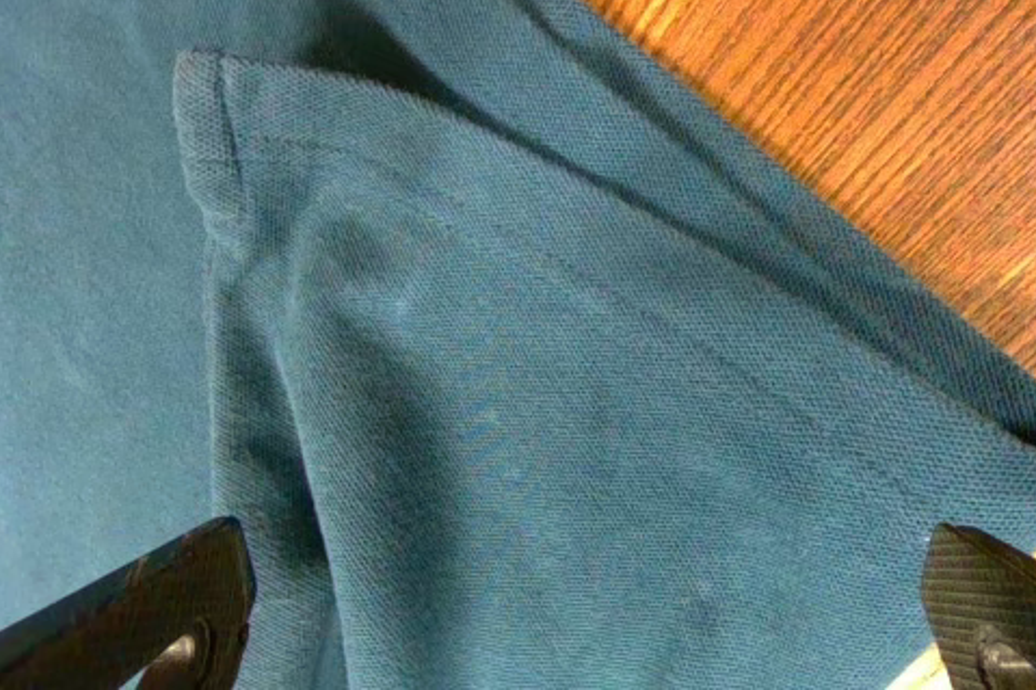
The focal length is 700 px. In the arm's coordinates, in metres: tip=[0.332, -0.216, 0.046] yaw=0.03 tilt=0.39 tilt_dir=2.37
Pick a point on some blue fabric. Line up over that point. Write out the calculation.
Blue fabric: pixel (589, 420)
Where the gripper would land: (676, 426)
Error right in the picture ≈ -0.019 m
Error up in the picture ≈ -0.001 m
Picture right, in the arm's axes = (cos(yaw), sin(yaw)) = (cos(0.03), sin(0.03)) = (1.000, 0.030)
Picture up, in the arm's axes = (-sin(yaw), cos(yaw)) = (-0.030, 1.000)
Move = error right × picture right + error up × picture up = -0.019 × (1.000, 0.030) + (-0.001) × (-0.030, 1.000) = (-0.019, -0.002) m
New position = tip + move = (0.332, -0.216) + (-0.019, -0.002) = (0.313, -0.218) m
Distance to move = √((-0.019)² + (-0.002)²) = 0.019 m
Already lined up (within 0.02 m)? 0.019 < 0.02, so yes
